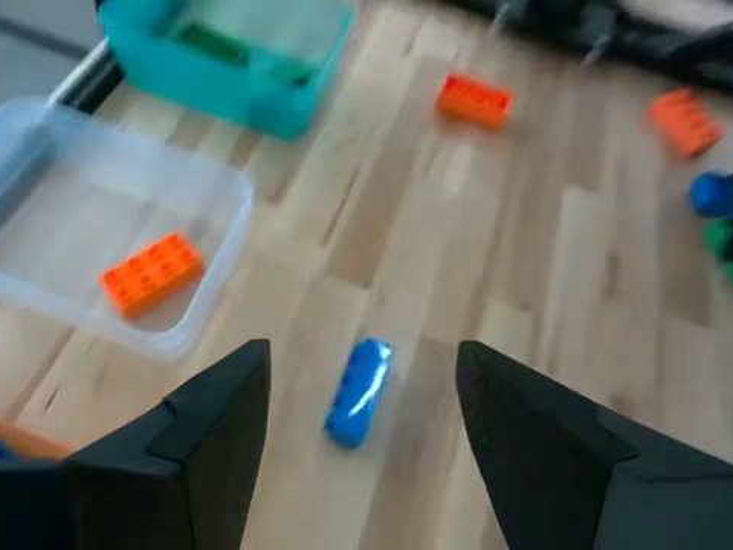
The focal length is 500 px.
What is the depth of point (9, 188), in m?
0.363
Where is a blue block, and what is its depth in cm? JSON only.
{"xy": [370, 361], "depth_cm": 31.4}
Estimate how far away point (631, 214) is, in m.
0.437
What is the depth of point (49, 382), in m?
0.317
